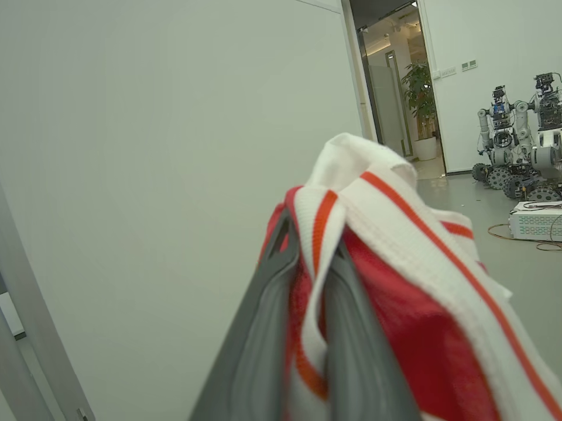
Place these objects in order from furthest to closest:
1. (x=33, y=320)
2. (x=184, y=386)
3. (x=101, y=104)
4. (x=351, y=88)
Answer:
(x=351, y=88) > (x=184, y=386) > (x=101, y=104) > (x=33, y=320)

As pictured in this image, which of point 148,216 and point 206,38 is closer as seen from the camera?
point 148,216

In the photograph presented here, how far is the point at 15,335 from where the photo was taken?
0.403 metres

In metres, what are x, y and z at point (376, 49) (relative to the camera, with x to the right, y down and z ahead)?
(1.523, -2.563, 4.361)

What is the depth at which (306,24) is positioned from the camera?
81.9 cm

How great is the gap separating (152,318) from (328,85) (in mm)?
785

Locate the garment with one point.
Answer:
[405, 304]

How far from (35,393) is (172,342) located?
0.670 ft

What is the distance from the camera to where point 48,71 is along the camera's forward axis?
434 millimetres

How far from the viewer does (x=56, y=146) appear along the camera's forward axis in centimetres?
44.3

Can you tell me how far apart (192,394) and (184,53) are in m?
0.681

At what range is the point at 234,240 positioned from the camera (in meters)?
0.638

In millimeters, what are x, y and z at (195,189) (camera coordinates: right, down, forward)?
(-173, -44, 588)

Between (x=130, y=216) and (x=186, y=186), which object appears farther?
(x=186, y=186)

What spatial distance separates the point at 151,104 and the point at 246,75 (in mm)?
245

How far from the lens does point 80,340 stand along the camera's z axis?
45.3 cm

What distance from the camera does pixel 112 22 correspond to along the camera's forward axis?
49.2cm

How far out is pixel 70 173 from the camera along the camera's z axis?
45.4 cm
